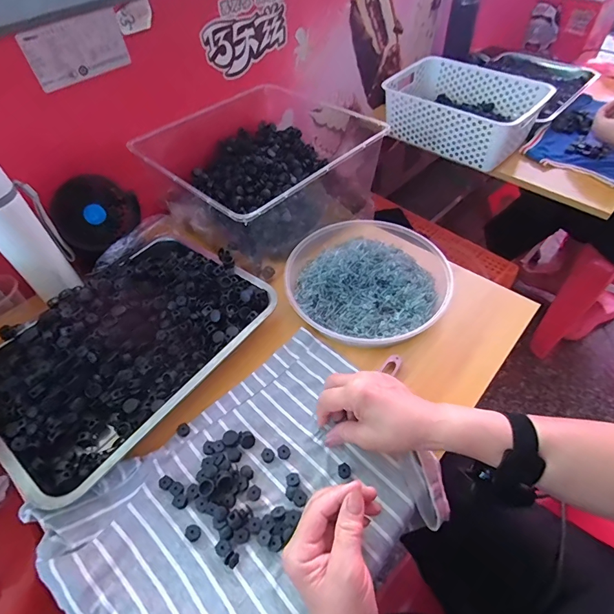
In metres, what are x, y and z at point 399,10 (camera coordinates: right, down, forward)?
(0.207, -0.667, 0.877)

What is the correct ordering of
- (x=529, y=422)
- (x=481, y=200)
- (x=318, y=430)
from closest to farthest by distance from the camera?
(x=529, y=422) < (x=318, y=430) < (x=481, y=200)

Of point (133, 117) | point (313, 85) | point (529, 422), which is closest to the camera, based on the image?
point (529, 422)

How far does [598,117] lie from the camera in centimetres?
78.4

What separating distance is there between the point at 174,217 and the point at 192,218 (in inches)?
1.59

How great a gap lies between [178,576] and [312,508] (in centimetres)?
15.2

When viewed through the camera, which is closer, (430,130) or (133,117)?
(133,117)

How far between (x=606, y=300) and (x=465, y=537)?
3.449 feet

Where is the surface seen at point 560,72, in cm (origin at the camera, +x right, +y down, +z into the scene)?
(67.9, -62.9, 104.5)

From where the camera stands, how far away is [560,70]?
1.049 m

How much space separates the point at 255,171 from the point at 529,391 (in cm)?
89.7

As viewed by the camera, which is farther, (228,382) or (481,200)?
(481,200)

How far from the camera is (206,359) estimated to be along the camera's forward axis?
497 millimetres

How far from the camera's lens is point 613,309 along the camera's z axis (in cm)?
113.2

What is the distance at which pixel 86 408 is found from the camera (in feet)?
1.514

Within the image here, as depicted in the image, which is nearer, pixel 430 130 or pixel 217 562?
pixel 217 562

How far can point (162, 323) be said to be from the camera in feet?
1.708

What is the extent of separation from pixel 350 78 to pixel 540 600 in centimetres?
96.1

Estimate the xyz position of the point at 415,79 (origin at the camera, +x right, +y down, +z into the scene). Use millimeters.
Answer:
(256, -539, 924)

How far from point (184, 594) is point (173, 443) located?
0.142 metres

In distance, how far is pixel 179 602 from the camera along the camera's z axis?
1.150 ft

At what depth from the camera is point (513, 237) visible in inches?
44.76

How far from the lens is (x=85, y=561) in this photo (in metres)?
0.368
